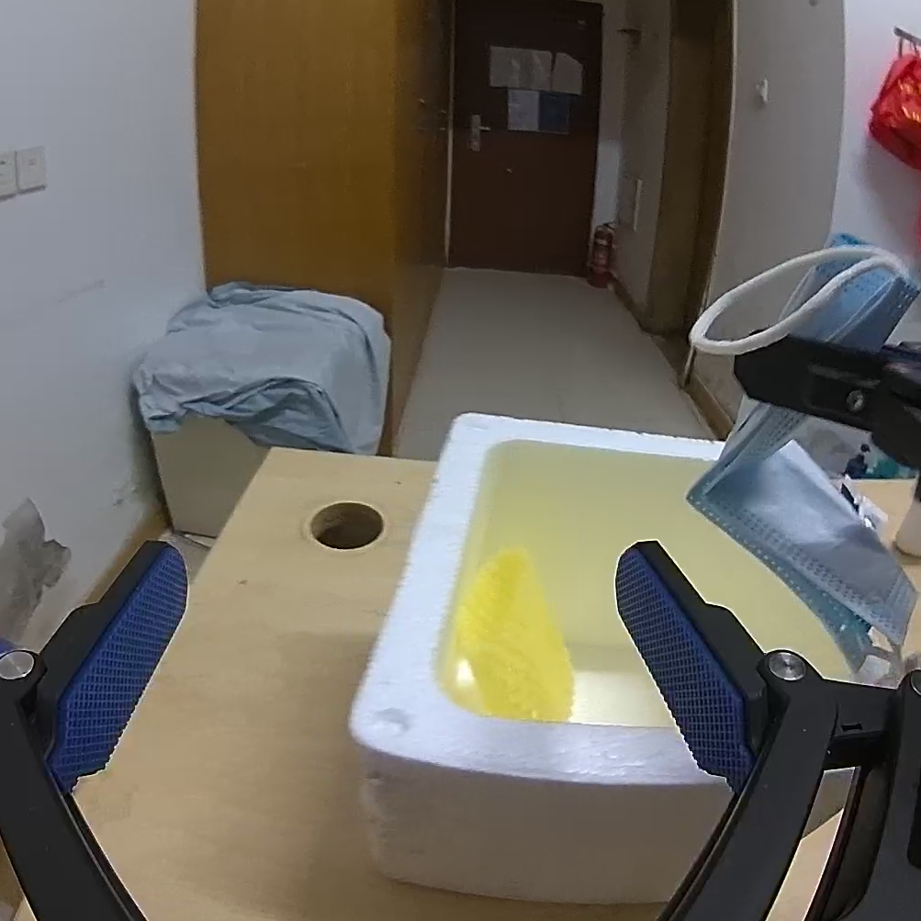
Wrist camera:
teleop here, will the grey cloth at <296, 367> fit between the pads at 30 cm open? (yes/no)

No

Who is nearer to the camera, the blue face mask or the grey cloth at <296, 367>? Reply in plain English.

The blue face mask sits closer.

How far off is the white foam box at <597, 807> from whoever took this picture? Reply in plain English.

Maybe 11.6 cm.

